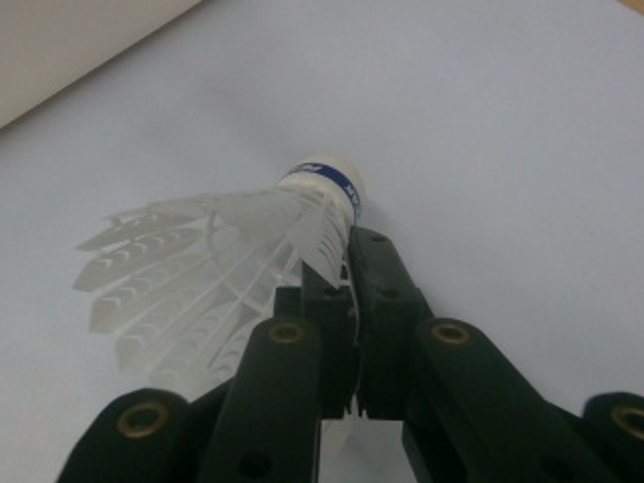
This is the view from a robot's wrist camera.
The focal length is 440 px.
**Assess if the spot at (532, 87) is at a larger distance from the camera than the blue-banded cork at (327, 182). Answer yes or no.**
yes

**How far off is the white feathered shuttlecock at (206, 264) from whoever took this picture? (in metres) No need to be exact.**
0.15

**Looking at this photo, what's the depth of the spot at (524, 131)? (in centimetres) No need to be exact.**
19

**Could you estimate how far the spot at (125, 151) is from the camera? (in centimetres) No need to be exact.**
16

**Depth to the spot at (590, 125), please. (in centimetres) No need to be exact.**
19

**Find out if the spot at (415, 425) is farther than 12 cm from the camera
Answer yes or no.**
no

